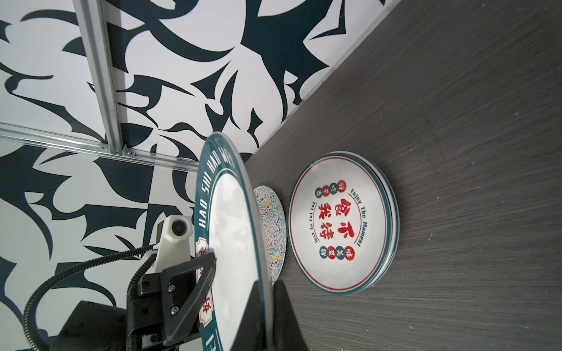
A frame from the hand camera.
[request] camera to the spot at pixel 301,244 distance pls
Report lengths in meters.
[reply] Roughly 0.373 m
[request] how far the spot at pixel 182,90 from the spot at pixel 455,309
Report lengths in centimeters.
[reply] Roughly 57.6 cm
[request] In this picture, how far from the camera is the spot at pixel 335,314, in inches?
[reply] Roughly 12.6 in
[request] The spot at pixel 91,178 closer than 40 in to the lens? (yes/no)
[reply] Yes
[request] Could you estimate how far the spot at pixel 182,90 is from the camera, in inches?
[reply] Roughly 18.5 in
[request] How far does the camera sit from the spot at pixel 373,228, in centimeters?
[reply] Roughly 26.3 cm
